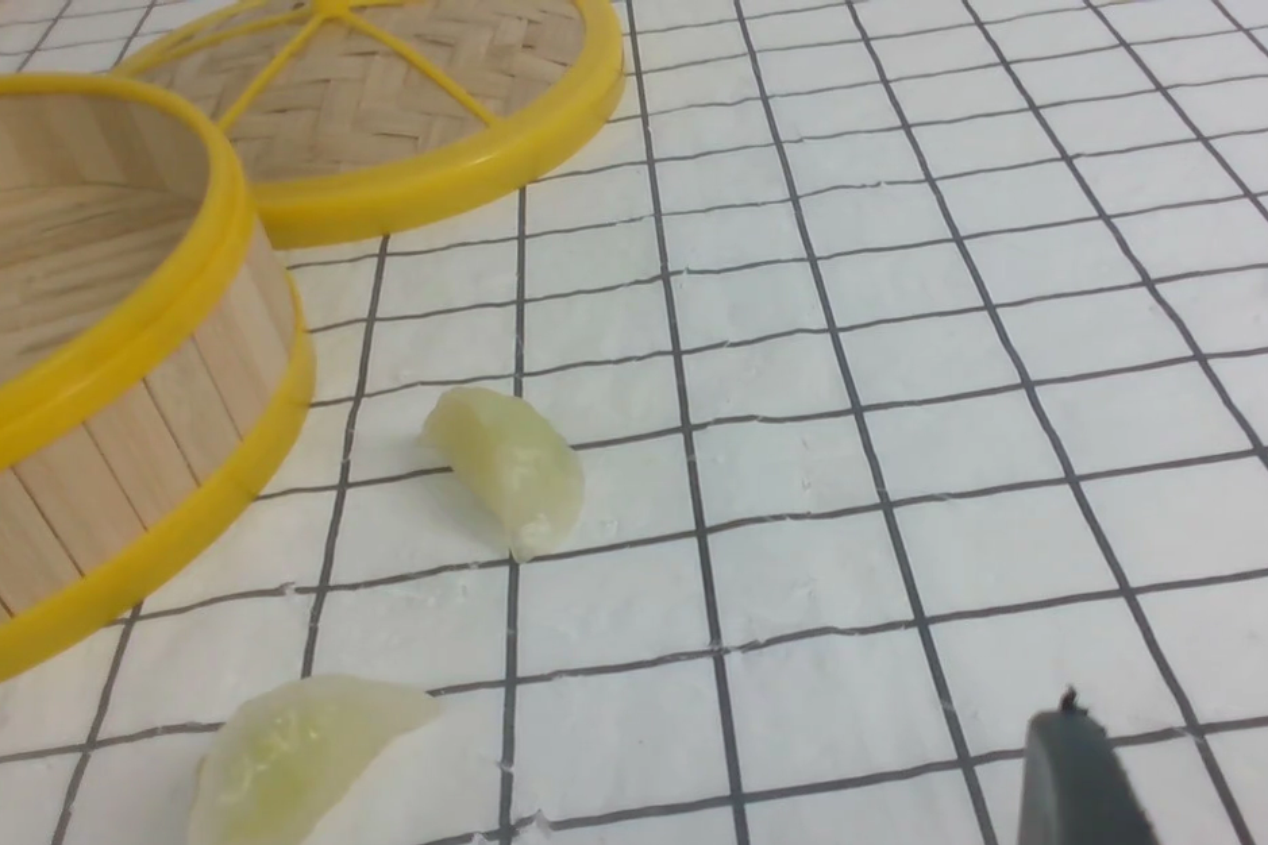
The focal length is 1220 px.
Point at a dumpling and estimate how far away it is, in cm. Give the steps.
Pixel: (304, 733)
Opposite edges: (222, 728), (323, 815)
Apparent span = √((323 - 222)² + (815 - 728)²) = 133 px
Real span ≈ 2.7 cm
Distance = focal length × real span / apparent span = 1220 × 2.7 / 133 = 24.8 cm
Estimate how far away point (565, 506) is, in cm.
31.7
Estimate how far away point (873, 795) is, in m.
0.250
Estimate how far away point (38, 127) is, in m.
0.409
